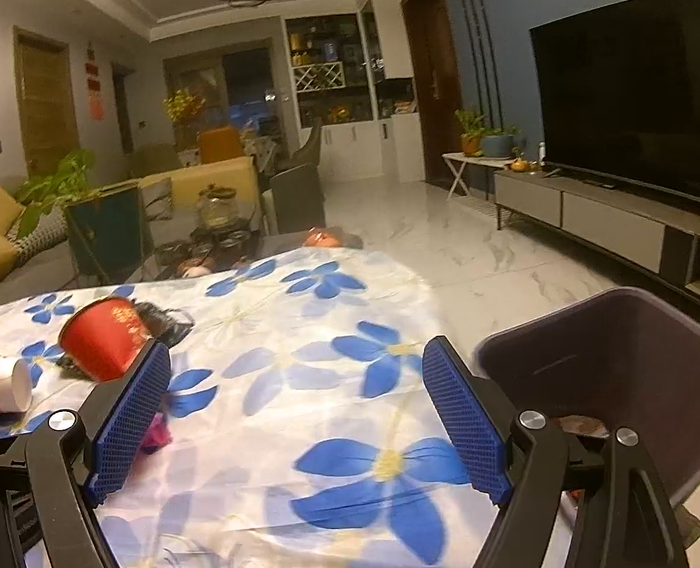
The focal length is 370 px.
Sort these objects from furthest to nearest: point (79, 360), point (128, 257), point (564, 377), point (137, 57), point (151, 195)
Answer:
point (137, 57)
point (151, 195)
point (128, 257)
point (564, 377)
point (79, 360)

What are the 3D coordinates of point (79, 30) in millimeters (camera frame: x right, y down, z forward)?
(-2735, -2623, 2435)

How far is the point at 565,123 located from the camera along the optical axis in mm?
1715

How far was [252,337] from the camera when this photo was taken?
0.336 meters

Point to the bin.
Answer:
[660,368]

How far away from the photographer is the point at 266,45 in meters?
4.132

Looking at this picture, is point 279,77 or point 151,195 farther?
point 279,77

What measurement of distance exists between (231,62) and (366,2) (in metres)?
1.975

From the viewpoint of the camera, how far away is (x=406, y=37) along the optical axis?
3771mm

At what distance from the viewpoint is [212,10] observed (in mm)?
3640

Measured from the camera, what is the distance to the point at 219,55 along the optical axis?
4.089m

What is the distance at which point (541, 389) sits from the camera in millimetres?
362

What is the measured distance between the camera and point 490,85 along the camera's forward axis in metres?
2.578

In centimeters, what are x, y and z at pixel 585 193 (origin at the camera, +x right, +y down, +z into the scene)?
(114.9, -39.2, 150.2)

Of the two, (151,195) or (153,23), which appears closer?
(151,195)

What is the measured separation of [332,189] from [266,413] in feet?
14.251

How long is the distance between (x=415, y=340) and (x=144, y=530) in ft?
0.833

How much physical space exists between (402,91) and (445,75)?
3.220ft
